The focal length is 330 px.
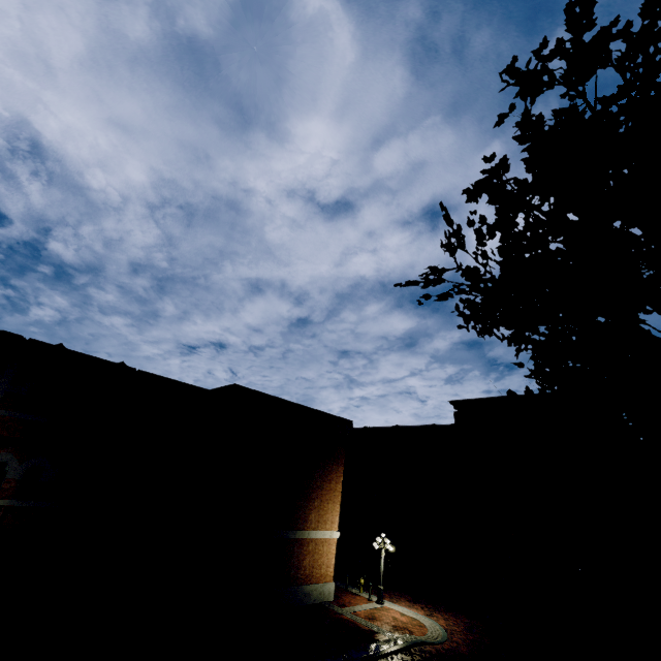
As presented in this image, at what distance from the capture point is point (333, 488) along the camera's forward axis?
21.5 metres

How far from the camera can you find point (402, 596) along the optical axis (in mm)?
22531

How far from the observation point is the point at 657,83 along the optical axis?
2.53m

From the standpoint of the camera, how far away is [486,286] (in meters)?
4.43

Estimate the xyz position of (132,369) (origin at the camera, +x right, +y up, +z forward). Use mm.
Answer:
(-8790, -1721, 14688)

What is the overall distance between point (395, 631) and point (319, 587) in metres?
4.73

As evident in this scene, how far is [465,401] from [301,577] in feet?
68.0

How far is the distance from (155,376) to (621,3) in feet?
419

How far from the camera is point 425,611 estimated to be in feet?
65.9

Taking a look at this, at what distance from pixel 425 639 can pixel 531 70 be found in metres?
21.7

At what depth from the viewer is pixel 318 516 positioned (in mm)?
20266

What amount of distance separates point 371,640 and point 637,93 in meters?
20.1

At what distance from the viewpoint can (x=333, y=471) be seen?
71.7ft

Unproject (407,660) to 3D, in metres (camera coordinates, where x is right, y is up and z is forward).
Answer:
(3.23, -13.84, 13.86)

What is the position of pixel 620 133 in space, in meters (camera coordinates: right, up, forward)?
(2.41, 1.64, 2.75)

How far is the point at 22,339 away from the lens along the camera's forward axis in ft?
41.1

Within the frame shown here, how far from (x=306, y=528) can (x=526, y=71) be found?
21.9 metres

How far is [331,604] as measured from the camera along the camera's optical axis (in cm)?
1869
